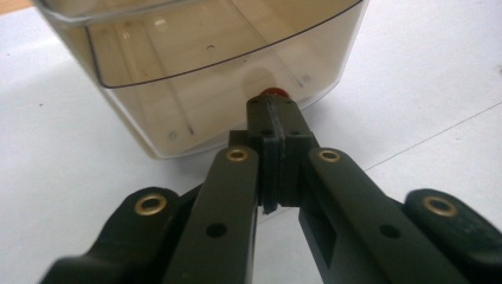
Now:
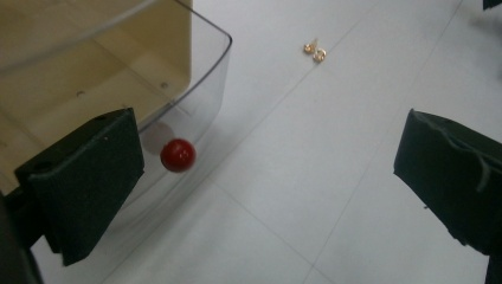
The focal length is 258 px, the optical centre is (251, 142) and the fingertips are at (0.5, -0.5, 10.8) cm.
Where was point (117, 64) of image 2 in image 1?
[260, 41]
